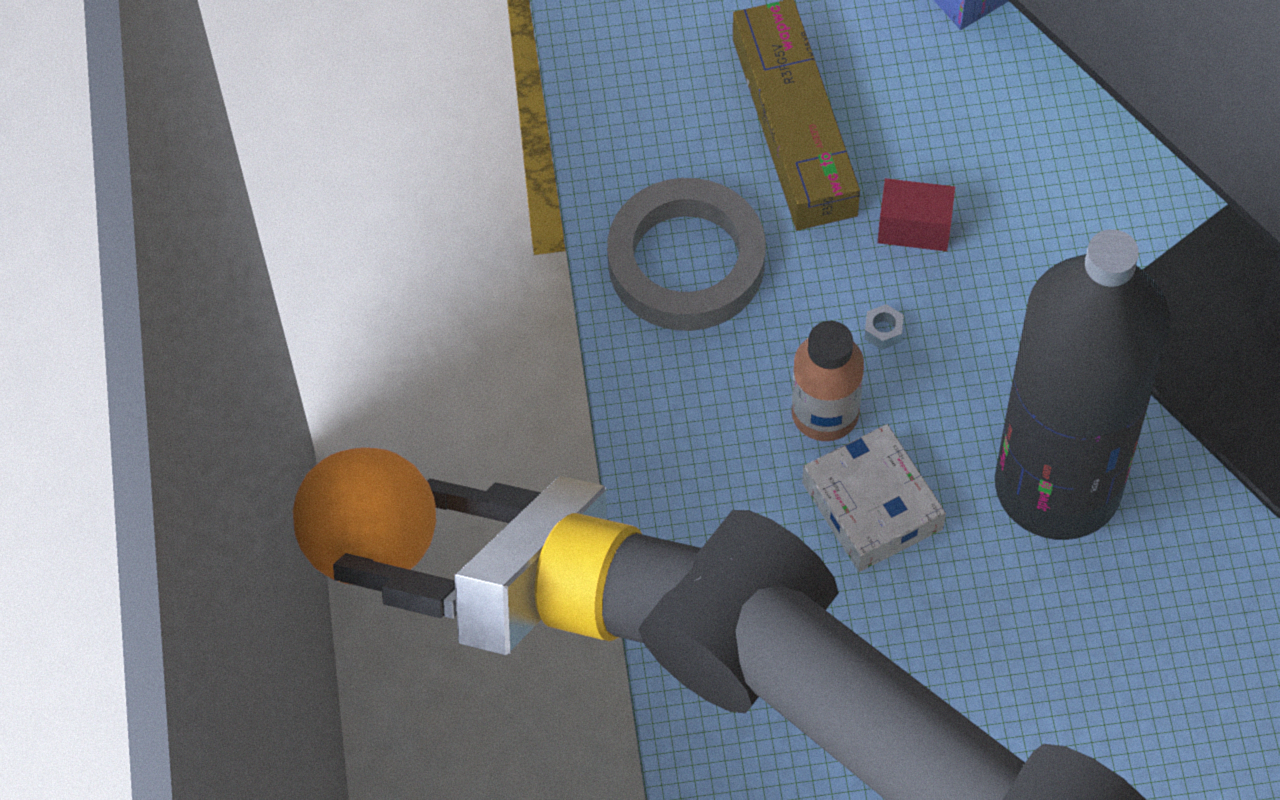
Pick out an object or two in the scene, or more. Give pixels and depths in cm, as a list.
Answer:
- box [795,115]: 214.4 cm

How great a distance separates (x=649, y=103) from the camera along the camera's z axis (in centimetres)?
219.7

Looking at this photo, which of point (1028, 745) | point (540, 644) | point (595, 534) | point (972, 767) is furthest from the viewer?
point (540, 644)

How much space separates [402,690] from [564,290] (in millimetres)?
455

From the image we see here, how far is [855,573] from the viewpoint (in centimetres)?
201.8

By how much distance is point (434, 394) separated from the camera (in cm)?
295.6

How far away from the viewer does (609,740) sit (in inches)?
109.59

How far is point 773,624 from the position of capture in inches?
63.18

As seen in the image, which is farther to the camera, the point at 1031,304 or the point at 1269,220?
the point at 1269,220

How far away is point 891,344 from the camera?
6.877 ft

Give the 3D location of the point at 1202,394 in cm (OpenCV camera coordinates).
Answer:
(38.8, -0.4, 206.5)

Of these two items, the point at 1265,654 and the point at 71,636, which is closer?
the point at 1265,654

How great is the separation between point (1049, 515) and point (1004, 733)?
0.150m

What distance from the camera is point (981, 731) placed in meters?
1.523

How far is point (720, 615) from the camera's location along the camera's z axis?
63.78 inches

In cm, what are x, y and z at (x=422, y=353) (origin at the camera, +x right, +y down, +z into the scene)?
(-21.7, -4.6, 297.8)

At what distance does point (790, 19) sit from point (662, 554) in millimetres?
643

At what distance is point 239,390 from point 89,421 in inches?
31.98
